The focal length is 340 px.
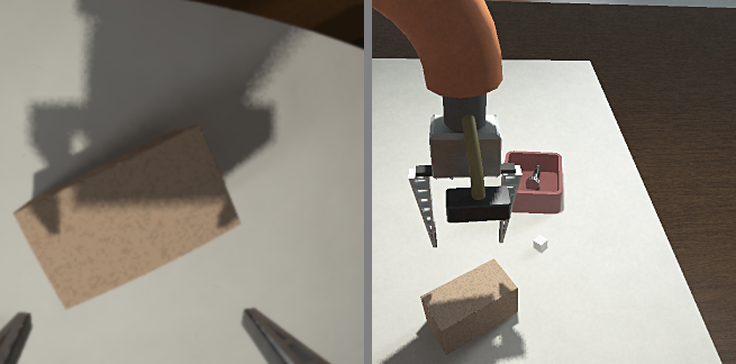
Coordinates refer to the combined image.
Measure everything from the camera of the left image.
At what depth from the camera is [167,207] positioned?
19.6 cm

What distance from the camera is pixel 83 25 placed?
232 mm

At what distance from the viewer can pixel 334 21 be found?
0.648 metres

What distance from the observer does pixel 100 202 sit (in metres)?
0.186

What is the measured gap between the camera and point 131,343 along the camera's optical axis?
265 mm

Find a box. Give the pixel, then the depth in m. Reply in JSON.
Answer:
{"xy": [128, 215], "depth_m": 0.191}

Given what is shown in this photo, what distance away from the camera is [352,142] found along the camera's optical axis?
306mm

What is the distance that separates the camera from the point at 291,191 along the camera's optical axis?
29.0cm

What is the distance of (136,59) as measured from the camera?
0.245 meters

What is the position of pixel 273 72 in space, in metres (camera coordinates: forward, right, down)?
(0.277, 0.082, -0.092)
